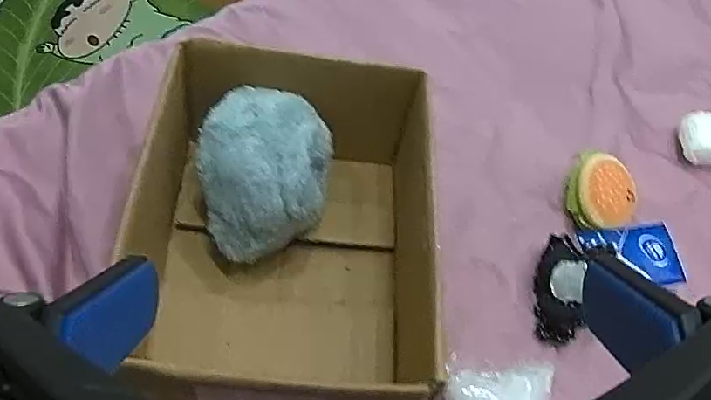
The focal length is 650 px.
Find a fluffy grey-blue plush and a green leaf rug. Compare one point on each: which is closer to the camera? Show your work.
Fluffy grey-blue plush: at (265, 144), depth ≈ 34.0 cm
Green leaf rug: at (85, 10), depth ≈ 110.7 cm
Depths: 34.0 < 110.7
Answer: fluffy grey-blue plush
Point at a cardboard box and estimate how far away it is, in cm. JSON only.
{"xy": [324, 334], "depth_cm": 35.9}
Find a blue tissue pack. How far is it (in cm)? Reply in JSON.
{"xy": [643, 247], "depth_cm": 40.5}
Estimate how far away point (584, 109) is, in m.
0.509
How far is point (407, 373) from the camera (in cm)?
31.3
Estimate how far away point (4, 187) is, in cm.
37.3
